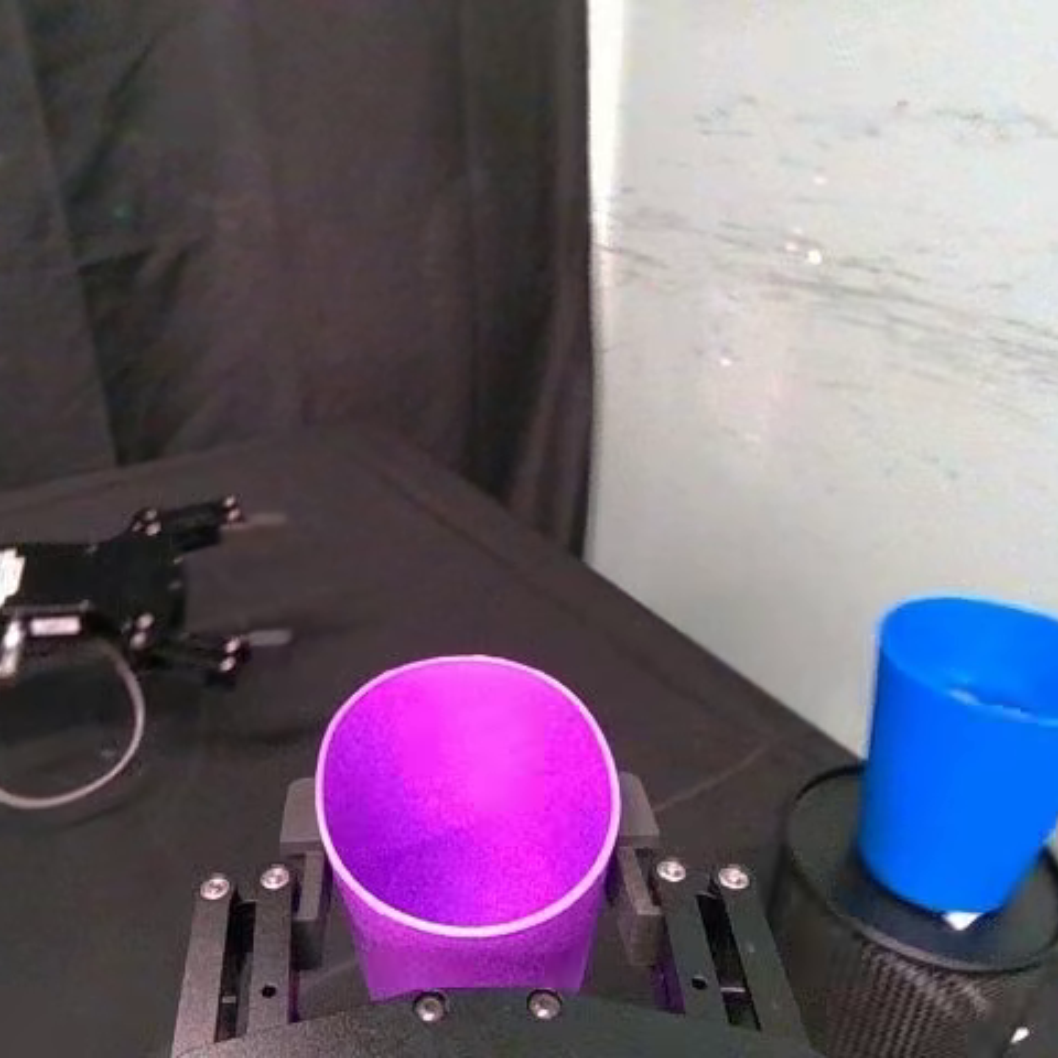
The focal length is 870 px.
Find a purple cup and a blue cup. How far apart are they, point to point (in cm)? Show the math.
Purple cup: at (463, 776), depth ≈ 17.3 cm
Blue cup: at (988, 737), depth ≈ 22.5 cm
Offset across the image ≈ 14.1 cm
Depth offset = 22.5 - 17.3 = 5.2 cm
Distance = √(offset across the image² + depth offset²) = √(14.1² + 5.2²) = 15.0 cm
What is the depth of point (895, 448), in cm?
68.7
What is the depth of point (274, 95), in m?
0.771
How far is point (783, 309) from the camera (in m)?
0.756
